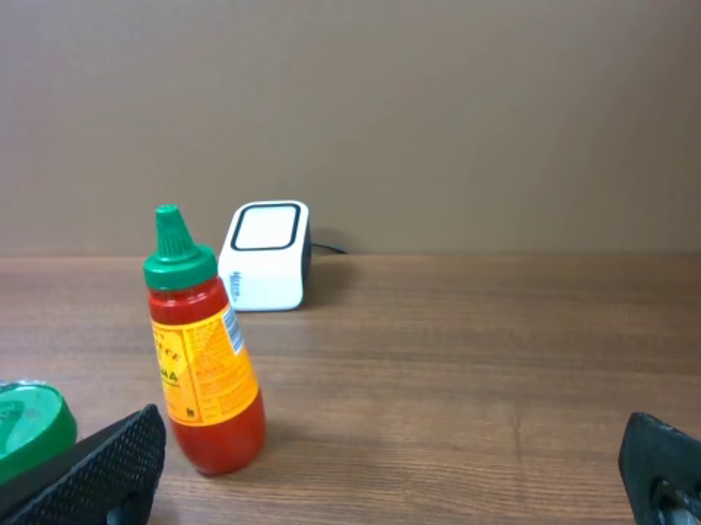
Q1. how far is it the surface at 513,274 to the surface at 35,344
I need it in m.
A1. It's about 0.52 metres.

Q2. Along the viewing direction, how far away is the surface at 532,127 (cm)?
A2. I'd say 55 centimetres.

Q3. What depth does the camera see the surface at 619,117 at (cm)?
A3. Its depth is about 52 centimetres.

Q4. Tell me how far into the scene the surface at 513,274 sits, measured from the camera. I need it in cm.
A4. Around 56 centimetres.

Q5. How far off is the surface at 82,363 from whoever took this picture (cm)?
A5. I'd estimate 47 centimetres.

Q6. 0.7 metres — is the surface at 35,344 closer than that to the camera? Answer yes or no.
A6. Yes

